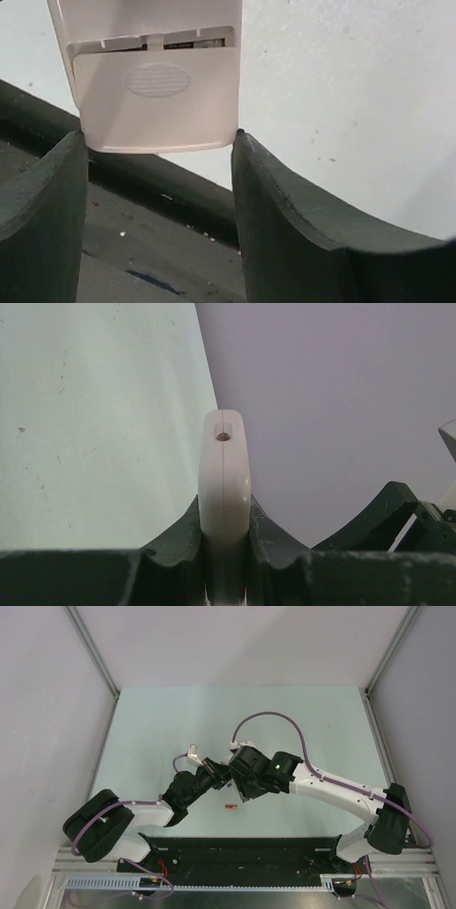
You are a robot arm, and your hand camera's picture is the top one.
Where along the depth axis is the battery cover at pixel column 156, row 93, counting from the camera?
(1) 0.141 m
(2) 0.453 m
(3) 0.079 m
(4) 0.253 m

1

